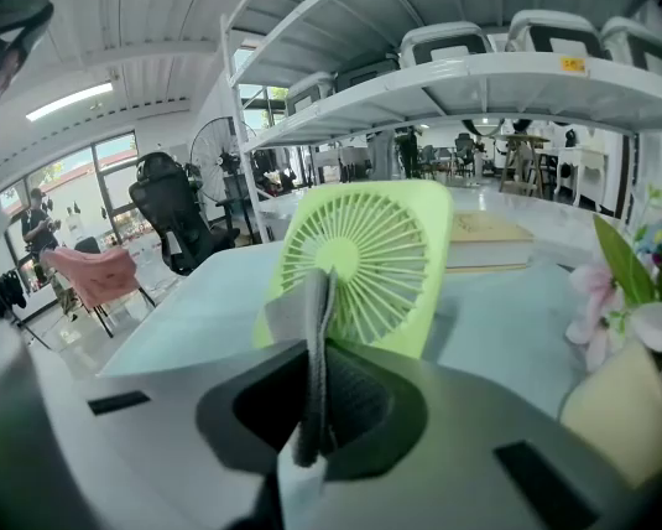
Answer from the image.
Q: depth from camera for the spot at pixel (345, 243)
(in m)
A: approx. 0.130 metres
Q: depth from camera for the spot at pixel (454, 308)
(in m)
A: approx. 0.182 metres
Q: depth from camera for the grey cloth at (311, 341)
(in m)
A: approx. 0.102 metres
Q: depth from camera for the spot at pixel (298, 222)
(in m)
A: approx. 0.165 metres
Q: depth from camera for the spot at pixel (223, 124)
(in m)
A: approx. 3.059 metres
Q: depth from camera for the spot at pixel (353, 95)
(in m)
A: approx. 0.418 metres
